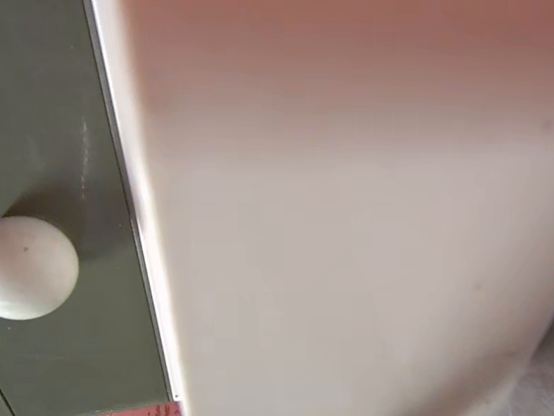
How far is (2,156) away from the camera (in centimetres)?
15.7

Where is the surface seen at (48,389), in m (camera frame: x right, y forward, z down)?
(-0.090, 0.205, 0.070)

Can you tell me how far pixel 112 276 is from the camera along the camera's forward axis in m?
0.182

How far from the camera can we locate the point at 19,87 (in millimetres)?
149

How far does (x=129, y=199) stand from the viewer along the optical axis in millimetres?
169

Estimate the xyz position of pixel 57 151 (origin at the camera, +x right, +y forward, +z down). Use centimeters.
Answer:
(-6.3, 15.9, -1.4)

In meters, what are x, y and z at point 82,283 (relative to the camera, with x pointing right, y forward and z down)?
(-0.067, 0.181, 0.026)

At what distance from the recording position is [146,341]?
201 millimetres

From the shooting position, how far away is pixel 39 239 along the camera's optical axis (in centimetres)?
15.7

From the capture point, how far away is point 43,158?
0.159 m

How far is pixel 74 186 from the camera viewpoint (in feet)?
0.540

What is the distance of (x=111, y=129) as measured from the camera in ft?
0.515

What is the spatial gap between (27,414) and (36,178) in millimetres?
106
